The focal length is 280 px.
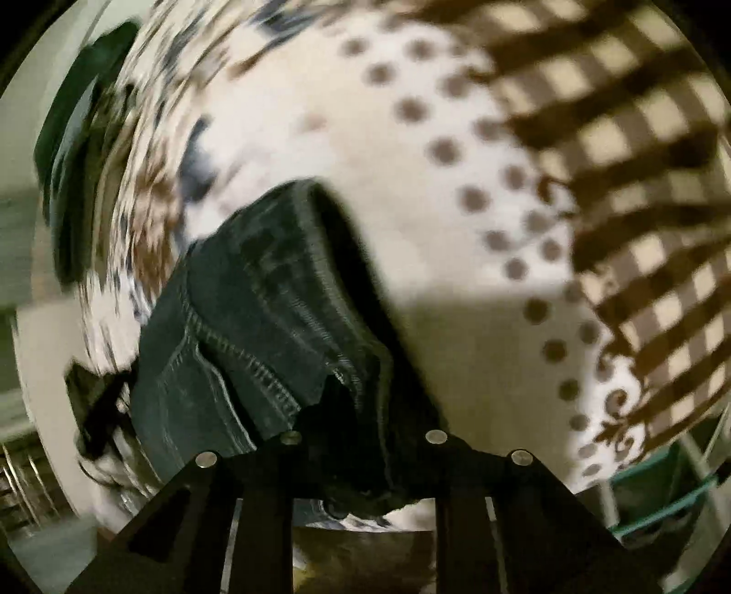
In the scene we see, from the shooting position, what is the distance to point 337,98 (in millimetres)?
83

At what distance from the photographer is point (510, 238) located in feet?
0.235

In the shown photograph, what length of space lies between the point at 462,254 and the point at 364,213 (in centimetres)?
3.5

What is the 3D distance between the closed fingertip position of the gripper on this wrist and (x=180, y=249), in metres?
0.146

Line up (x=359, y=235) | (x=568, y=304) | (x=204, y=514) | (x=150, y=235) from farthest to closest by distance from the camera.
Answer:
(x=150, y=235) > (x=359, y=235) > (x=568, y=304) > (x=204, y=514)

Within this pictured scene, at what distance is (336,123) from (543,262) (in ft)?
0.275

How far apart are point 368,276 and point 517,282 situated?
1.96 inches

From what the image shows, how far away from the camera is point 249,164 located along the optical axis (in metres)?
0.109

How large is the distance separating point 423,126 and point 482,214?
0.110ft

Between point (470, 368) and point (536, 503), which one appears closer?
point (536, 503)

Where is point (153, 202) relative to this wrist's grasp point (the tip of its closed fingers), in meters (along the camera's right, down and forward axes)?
(-0.170, -0.123, 0.038)

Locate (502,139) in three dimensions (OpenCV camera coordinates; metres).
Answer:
(0.041, -0.050, 0.064)

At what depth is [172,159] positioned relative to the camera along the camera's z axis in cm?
14.2

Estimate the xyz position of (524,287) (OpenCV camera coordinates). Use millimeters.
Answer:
(48, -7, 74)

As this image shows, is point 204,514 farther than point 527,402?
No

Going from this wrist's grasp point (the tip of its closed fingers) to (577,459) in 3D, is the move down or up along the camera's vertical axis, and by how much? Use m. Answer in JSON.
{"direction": "down", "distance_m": 0.022}

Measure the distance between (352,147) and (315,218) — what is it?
29 mm

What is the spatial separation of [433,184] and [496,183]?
0.019m

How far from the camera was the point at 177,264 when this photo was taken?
158mm

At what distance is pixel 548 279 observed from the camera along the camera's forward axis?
0.070m

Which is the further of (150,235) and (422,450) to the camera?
(150,235)

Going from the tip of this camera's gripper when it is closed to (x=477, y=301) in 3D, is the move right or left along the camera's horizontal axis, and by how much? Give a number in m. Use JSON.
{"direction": "right", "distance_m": 0.034}

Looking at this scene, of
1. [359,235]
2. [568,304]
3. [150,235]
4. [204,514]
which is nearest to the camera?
[204,514]

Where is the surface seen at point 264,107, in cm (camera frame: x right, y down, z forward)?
(-4.5, -9.2, 9.8)

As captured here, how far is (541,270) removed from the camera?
0.070 meters

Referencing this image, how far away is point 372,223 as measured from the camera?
91 millimetres

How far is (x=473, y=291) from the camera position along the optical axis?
82mm
